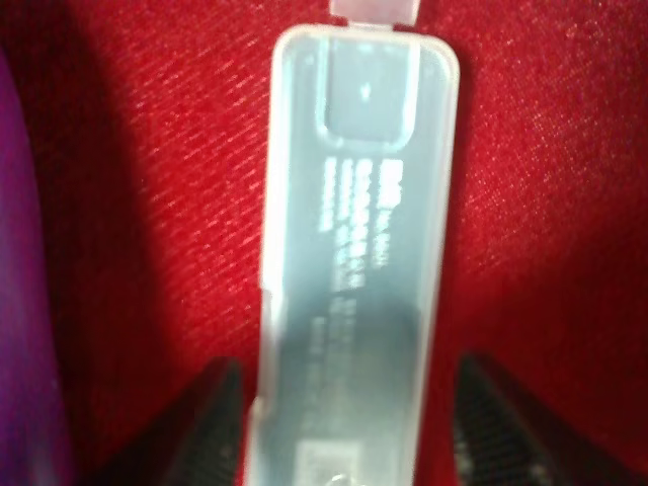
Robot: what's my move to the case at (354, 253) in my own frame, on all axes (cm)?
0.2 centimetres right, 2.7 centimetres up, 0.8 centimetres forward
